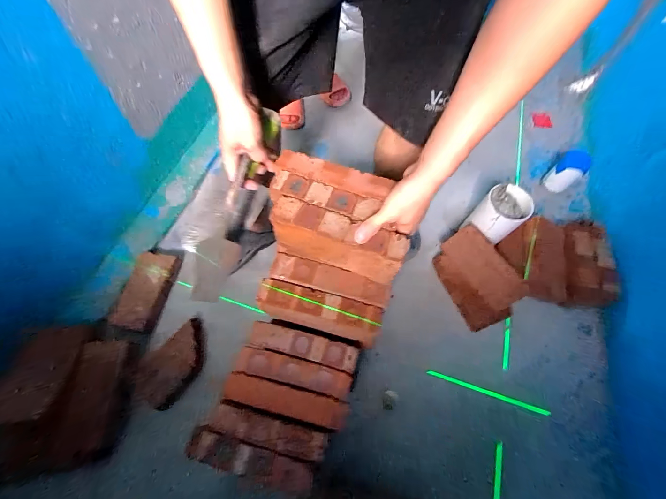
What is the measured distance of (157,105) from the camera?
76.3 centimetres

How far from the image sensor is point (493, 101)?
0.284 metres

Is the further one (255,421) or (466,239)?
(466,239)

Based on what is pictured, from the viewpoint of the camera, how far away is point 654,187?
2.028 ft

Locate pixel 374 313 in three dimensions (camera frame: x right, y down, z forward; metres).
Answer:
(0.068, 0.106, 0.463)

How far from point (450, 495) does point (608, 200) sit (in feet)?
2.648

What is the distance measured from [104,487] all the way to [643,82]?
4.947ft

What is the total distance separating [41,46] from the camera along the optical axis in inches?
20.34

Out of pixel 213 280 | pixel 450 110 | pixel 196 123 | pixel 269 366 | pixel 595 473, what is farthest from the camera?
pixel 196 123

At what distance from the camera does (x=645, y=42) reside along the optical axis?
73.5 cm

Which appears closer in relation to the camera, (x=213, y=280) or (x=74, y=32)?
(x=213, y=280)

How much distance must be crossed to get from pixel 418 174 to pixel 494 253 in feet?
1.443

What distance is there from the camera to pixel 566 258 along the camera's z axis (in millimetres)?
706

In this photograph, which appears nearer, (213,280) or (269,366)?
(213,280)

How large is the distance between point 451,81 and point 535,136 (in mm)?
737

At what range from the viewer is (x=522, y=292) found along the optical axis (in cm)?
61.9

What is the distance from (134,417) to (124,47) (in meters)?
0.816

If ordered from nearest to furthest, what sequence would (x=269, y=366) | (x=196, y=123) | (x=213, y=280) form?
(x=213, y=280), (x=269, y=366), (x=196, y=123)

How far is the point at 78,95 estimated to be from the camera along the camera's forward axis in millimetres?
593

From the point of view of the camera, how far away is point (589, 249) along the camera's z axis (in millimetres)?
684

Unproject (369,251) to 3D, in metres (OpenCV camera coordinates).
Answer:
(0.052, 0.002, 0.393)

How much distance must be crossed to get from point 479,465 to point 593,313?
0.439 meters

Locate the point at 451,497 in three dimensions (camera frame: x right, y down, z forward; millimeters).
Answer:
(249, 520, 587)
